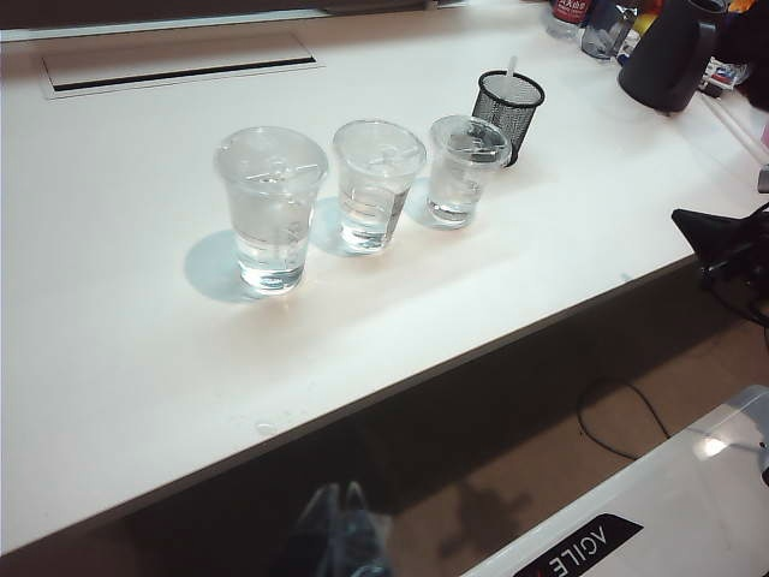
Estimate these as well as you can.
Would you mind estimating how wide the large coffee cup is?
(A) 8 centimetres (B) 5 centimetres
A
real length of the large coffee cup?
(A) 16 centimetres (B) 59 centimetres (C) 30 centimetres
A
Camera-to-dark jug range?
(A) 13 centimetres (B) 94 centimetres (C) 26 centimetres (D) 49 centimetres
B
